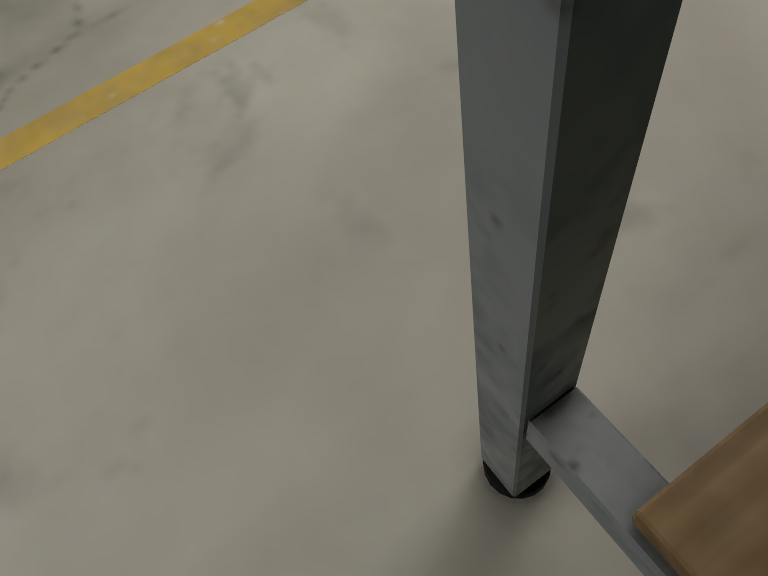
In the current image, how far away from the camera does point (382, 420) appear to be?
0.61 meters

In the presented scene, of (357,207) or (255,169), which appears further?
(255,169)

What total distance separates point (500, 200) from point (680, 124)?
605 mm

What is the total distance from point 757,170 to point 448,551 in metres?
0.51

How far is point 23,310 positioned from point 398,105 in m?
0.50

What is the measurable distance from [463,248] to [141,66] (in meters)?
0.56

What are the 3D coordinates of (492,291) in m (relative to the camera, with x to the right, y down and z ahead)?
(0.050, 0.002, 0.299)

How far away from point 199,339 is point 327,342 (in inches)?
5.46

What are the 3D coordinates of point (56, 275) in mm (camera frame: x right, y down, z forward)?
(-381, -15, 760)

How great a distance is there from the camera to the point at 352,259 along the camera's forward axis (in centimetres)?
71.2

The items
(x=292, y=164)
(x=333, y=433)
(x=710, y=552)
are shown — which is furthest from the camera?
(x=292, y=164)

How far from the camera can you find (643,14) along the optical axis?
0.550 ft

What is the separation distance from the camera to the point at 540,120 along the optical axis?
0.18 meters

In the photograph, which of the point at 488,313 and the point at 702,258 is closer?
the point at 488,313

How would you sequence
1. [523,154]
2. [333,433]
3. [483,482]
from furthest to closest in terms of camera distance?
[333,433]
[483,482]
[523,154]

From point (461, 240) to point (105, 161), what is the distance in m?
0.48

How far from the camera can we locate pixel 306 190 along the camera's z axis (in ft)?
2.53

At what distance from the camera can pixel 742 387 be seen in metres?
0.58

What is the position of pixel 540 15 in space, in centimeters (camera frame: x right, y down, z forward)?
(3.8, -6.6, 15.8)

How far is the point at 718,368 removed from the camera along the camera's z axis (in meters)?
0.59

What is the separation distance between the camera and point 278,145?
2.679ft

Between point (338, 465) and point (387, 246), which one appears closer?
point (338, 465)

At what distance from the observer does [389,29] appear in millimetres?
900
